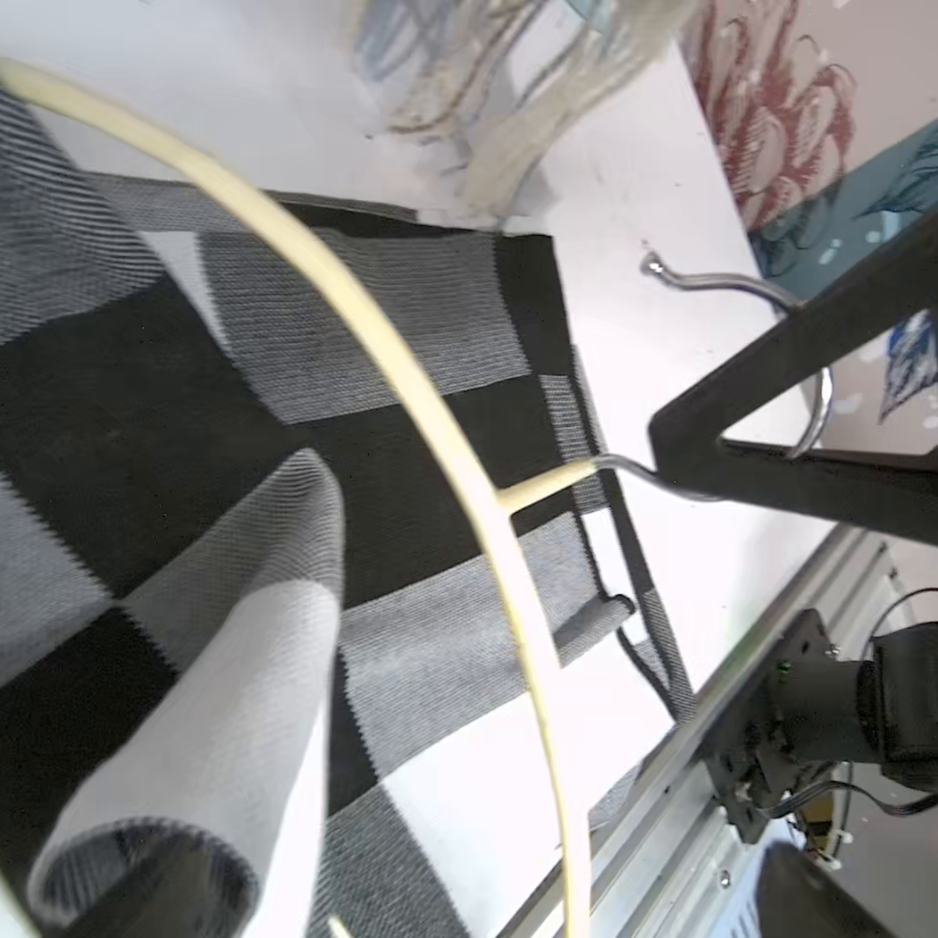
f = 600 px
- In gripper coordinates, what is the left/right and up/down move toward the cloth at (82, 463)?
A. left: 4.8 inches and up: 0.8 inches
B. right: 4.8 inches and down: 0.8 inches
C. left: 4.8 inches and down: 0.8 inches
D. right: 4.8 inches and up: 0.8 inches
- A
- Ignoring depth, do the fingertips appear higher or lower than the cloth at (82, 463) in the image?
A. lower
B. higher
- A
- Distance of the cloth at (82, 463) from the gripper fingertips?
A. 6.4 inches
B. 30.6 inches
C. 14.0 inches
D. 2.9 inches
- A
